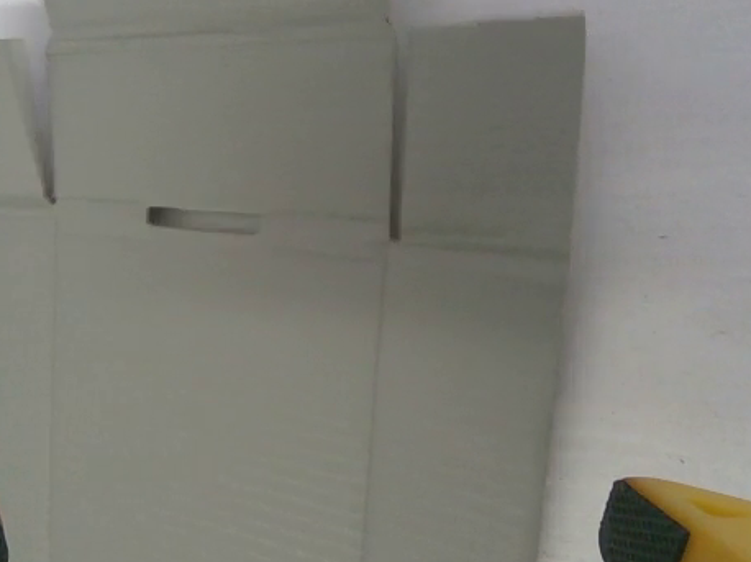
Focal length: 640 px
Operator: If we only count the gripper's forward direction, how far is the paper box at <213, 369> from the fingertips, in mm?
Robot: The paper box at <213, 369> is 78mm ahead.
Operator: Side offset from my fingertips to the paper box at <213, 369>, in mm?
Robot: It comes to 25mm to the left.
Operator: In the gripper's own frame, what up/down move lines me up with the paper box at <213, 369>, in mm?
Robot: Move the gripper 28mm down.
